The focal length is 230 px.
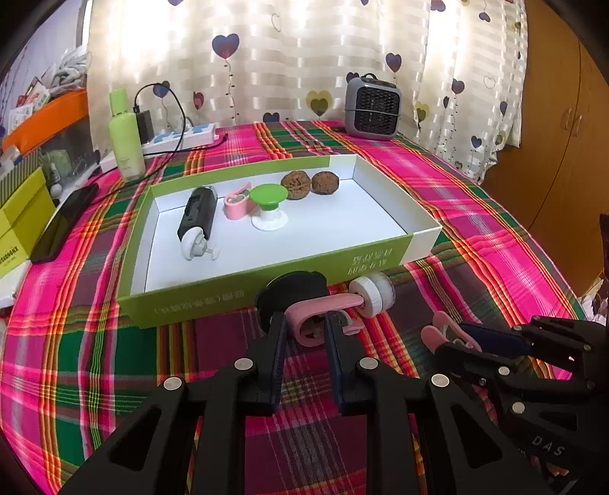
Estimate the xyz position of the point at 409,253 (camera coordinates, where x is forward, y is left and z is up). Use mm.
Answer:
(174, -84, 4)

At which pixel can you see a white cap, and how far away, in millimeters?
[371, 291], 134 millimeters

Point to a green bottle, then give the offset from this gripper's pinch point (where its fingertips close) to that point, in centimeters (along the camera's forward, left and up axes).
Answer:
(125,141), offset (10.7, 26.4, 20.8)

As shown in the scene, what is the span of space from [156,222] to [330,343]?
0.209 meters

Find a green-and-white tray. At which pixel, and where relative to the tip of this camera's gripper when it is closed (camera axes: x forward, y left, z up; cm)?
[381, 263], offset (3.7, -5.7, 3.2)

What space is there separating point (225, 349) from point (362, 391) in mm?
91

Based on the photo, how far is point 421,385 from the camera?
0.067 metres

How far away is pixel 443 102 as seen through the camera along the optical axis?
1.703ft

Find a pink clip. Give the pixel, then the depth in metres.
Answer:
(324, 310), 0.122 metres

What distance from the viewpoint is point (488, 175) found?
0.737 meters

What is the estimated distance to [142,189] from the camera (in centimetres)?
26.1

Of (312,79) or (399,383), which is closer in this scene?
(399,383)

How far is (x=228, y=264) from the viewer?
175mm

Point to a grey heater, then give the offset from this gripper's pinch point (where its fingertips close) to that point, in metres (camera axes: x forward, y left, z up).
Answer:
(373, 109), offset (0.247, -0.136, 0.328)

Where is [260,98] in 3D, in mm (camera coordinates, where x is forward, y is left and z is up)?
(460, 104, 383)

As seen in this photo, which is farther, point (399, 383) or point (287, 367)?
point (287, 367)

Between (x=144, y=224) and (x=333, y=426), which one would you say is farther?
(x=144, y=224)

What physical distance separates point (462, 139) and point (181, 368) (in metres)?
1.028

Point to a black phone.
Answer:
[64, 223]

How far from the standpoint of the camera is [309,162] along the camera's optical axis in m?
0.245

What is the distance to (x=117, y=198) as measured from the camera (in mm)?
247

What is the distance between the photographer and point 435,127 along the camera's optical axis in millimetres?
598

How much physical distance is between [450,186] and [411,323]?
277 mm
